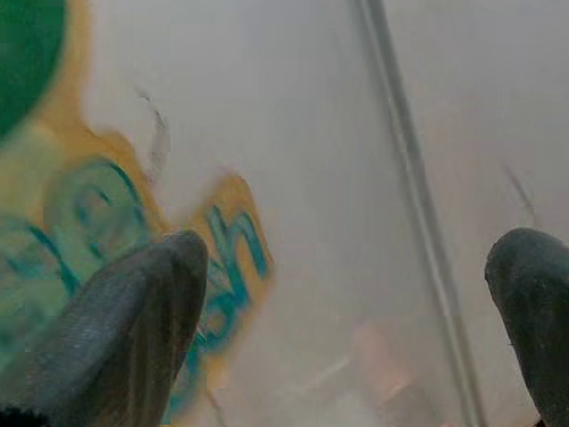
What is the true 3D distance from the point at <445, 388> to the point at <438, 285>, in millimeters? 147
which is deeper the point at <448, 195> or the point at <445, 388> point at <445, 388>
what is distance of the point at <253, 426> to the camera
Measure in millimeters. 372
